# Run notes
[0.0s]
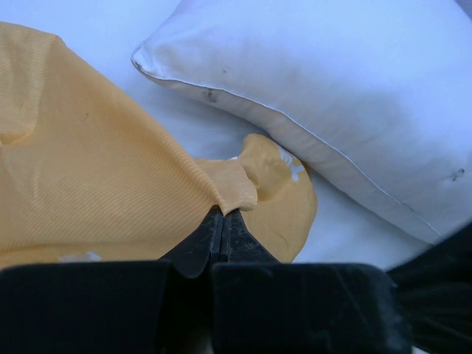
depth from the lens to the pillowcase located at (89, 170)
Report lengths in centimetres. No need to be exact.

About 24 cm.

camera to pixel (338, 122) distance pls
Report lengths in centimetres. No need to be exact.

About 28 cm.

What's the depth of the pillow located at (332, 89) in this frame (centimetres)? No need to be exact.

About 27 cm.

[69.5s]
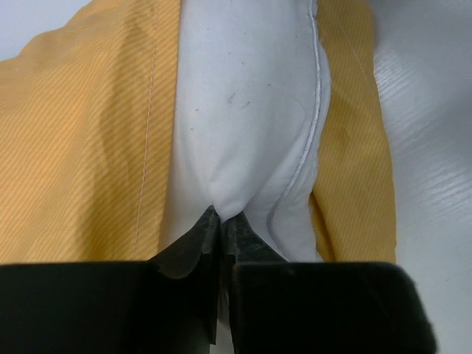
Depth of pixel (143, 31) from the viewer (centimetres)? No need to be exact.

About 14 cm.

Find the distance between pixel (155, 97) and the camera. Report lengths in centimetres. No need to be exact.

About 14 cm.

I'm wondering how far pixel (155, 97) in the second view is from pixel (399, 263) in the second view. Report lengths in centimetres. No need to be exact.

About 22 cm.

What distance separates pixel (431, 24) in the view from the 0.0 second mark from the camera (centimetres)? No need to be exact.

About 30 cm.

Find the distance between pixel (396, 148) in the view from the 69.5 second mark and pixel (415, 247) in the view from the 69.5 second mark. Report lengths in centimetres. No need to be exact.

About 8 cm.

